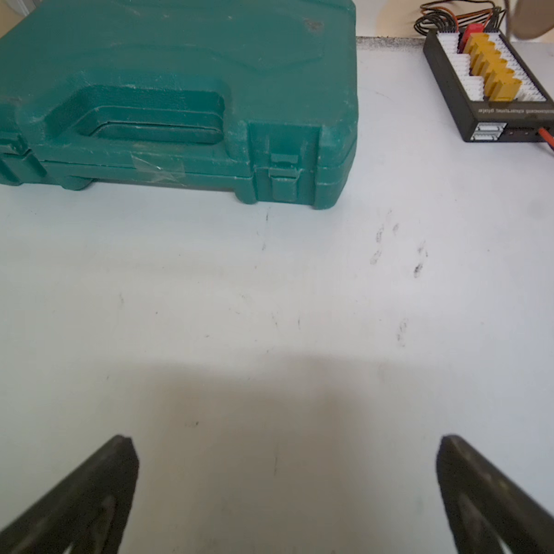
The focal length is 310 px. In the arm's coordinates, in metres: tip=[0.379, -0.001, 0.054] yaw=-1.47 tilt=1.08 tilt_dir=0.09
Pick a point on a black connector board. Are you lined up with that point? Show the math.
Black connector board: pixel (492, 82)
Going straight down, the gripper lands at: (285, 464)
Offset right in the picture: about 0.157 m
Offset up in the picture: about 0.234 m
Picture right, in the arm's axes = (cos(yaw), sin(yaw)) = (cos(-1.47), sin(-1.47)) = (0.101, -0.995)
Picture up, in the arm's axes = (-sin(yaw), cos(yaw)) = (0.995, 0.101)
Move = offset right * picture right + offset up * picture up = 0.157 * (0.101, -0.995) + 0.234 * (0.995, 0.101) = (0.249, -0.133) m
Target = tip + move = (0.379, -0.001) + (0.249, -0.133) = (0.628, -0.134) m
Distance to move = sqrt(0.249^2 + (-0.133)^2) = 0.282 m
Lined up (within 0.02 m)? 0.282 >= 0.02, so no
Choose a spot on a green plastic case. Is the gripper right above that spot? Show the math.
Green plastic case: pixel (151, 100)
Going straight down, the gripper lands at: (285, 464)
Offset right in the picture: about -0.084 m
Offset up in the picture: about 0.179 m
Picture right, in the arm's axes = (cos(yaw), sin(yaw)) = (cos(-1.47), sin(-1.47)) = (0.101, -0.995)
Picture up, in the arm's axes = (-sin(yaw), cos(yaw)) = (0.995, 0.101)
Move = offset right * picture right + offset up * picture up = -0.084 * (0.101, -0.995) + 0.179 * (0.995, 0.101) = (0.170, 0.102) m
Target = tip + move = (0.379, -0.001) + (0.170, 0.102) = (0.549, 0.101) m
Distance to move = sqrt(0.170^2 + 0.102^2) = 0.198 m
Lined up (within 0.02 m)? 0.198 >= 0.02, so no
